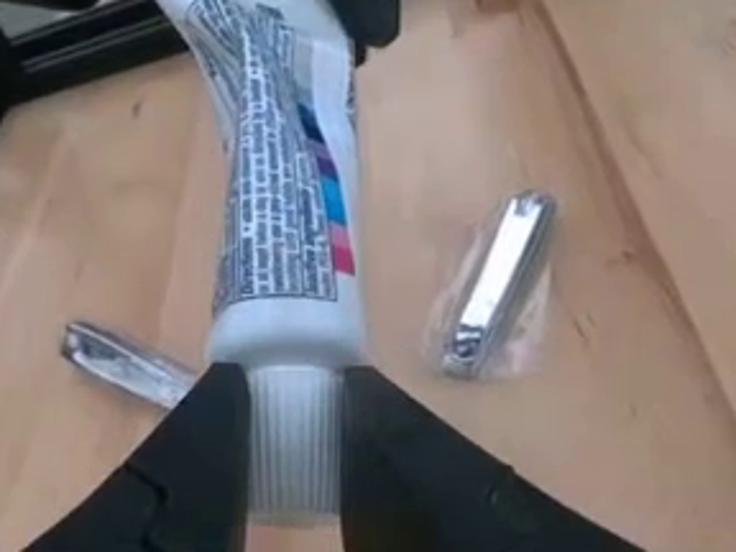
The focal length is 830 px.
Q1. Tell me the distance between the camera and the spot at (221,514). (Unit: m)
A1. 0.066

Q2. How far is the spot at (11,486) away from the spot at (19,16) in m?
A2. 0.410

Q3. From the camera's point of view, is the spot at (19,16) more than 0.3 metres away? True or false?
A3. true

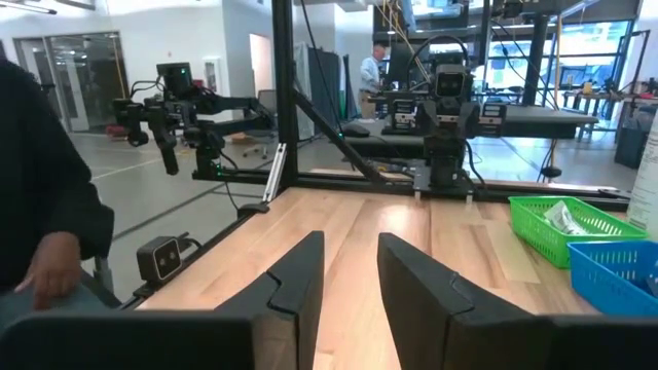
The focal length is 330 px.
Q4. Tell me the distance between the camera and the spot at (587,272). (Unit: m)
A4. 0.373

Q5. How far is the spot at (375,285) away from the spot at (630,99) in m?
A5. 4.682

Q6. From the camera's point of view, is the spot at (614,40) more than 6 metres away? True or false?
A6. false

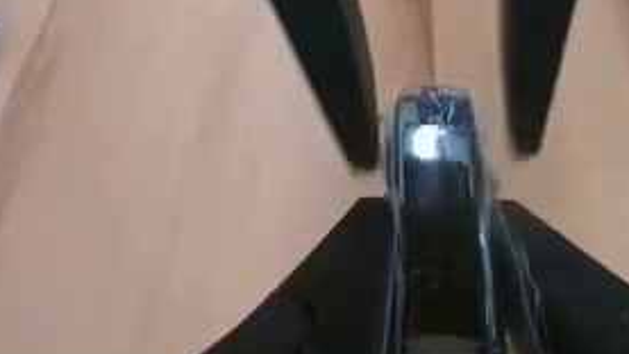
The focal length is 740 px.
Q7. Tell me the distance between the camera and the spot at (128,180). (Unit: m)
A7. 0.223

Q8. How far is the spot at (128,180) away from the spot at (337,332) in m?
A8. 0.165

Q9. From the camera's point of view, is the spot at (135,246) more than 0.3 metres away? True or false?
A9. false

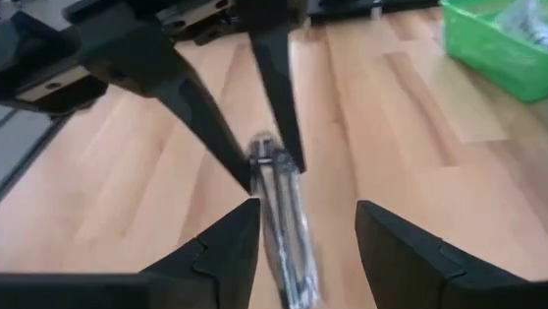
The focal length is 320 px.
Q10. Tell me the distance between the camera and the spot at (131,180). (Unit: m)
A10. 0.297

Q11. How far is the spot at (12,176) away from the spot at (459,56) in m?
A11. 0.495

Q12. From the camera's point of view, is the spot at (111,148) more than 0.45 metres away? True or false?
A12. false

